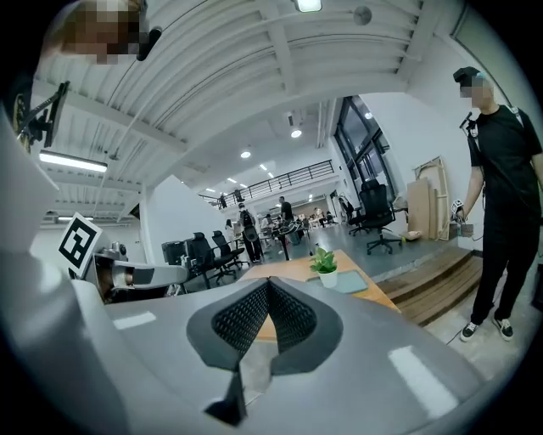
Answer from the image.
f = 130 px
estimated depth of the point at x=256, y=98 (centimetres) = 138.1
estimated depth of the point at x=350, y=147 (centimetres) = 450.2
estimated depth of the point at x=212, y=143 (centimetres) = 176.0
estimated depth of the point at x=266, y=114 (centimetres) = 148.2
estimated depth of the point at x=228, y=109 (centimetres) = 145.0
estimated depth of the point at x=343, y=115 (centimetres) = 392.1
